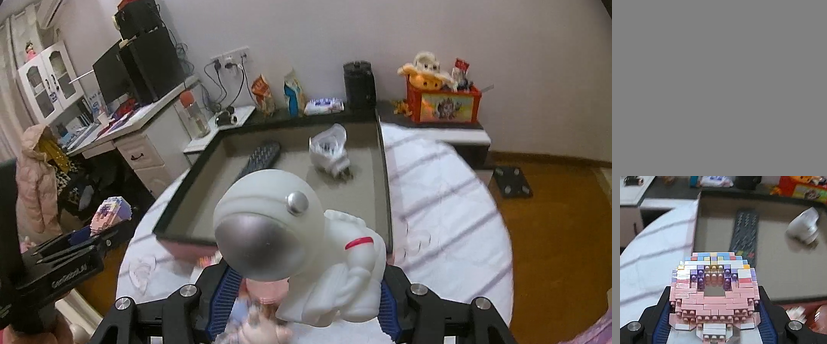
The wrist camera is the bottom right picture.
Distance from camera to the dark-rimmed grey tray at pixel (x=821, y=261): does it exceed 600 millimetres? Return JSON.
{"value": false}
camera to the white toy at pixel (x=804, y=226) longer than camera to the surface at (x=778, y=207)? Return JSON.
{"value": false}
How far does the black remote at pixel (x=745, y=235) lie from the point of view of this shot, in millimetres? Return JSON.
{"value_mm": 316}
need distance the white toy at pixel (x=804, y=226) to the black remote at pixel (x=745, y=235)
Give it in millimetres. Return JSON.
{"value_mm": 112}
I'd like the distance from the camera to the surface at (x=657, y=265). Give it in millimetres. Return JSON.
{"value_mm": 275}
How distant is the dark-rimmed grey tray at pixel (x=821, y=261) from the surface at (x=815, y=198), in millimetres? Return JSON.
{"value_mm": 864}
